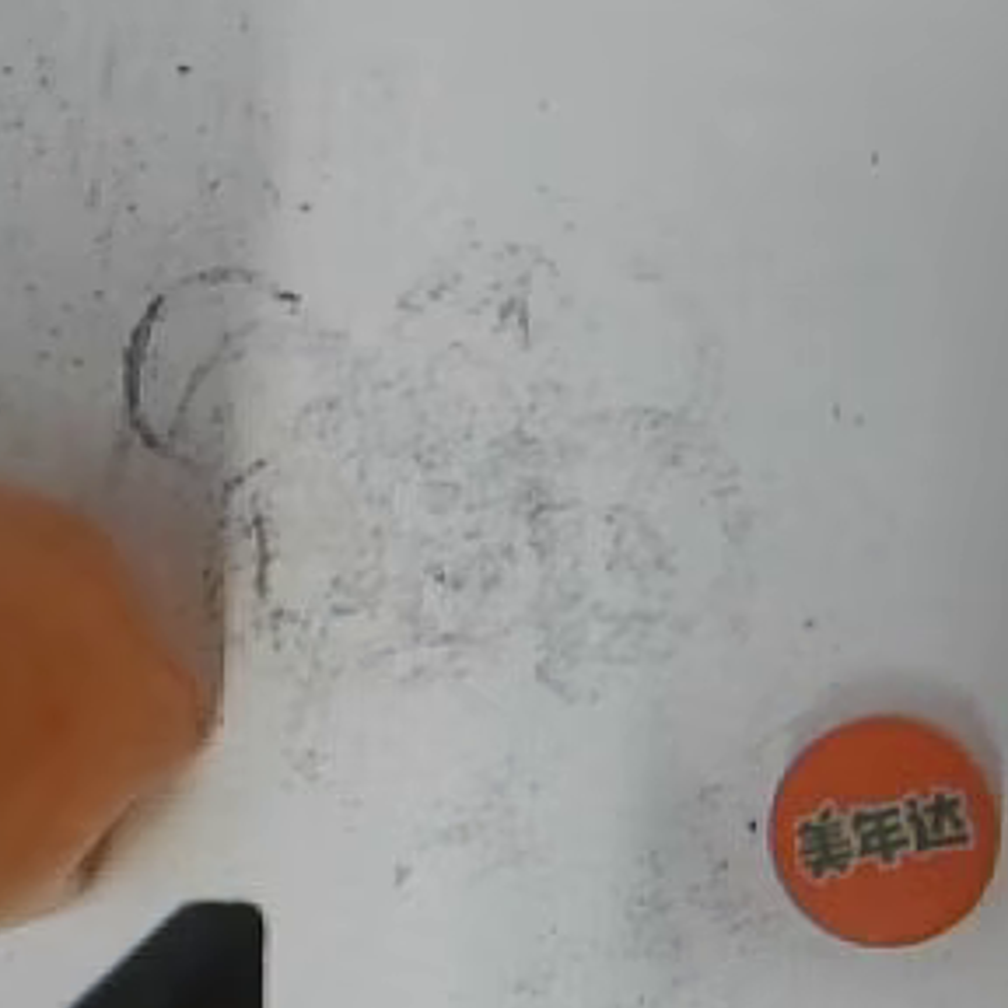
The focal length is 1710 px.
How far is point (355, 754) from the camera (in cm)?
23.8
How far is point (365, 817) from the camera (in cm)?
23.8
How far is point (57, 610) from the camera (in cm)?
21.0
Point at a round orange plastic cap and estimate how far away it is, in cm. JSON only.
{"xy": [887, 810], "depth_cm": 21.3}
